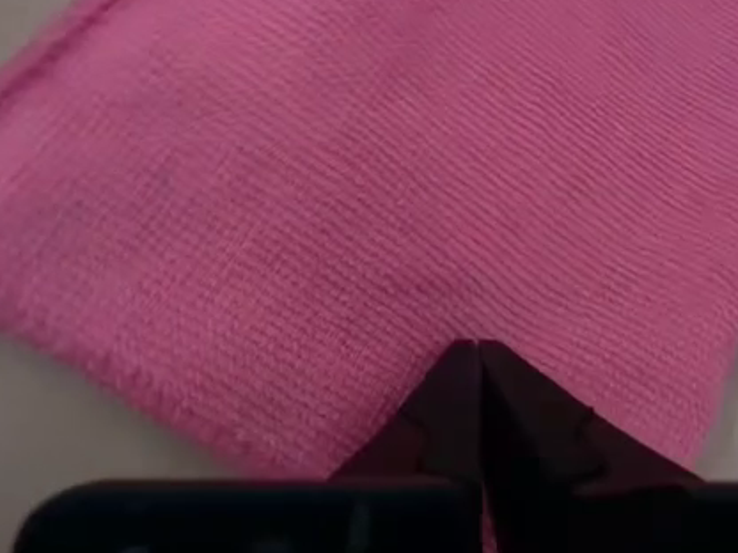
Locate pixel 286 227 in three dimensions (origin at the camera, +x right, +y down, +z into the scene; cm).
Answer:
(-1.5, -0.9, 10.6)

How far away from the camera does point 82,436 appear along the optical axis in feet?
0.315

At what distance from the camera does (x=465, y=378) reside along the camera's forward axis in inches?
3.35

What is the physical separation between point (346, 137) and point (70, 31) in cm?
5.0

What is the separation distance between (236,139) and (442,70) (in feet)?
0.143

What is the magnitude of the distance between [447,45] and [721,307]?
8.3 centimetres

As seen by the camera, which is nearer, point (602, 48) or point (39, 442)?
point (39, 442)

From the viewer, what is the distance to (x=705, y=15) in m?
0.131

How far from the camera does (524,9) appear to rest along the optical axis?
121mm

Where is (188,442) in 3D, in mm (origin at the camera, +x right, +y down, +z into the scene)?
(-29, 27, 99)

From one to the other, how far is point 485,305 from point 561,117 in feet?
0.147

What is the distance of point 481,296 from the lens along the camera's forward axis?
0.362ft

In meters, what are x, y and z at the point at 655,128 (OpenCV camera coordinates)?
(0.065, -0.034, 0.124)

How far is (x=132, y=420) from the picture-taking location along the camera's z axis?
98mm

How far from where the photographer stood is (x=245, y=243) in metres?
0.105

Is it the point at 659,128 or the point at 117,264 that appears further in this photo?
the point at 659,128

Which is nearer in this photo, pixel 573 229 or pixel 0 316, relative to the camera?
pixel 0 316

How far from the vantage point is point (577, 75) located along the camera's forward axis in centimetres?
12.2

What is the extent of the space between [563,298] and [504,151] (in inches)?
1.28

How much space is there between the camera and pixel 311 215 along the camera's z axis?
0.351 feet

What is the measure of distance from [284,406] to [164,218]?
39mm
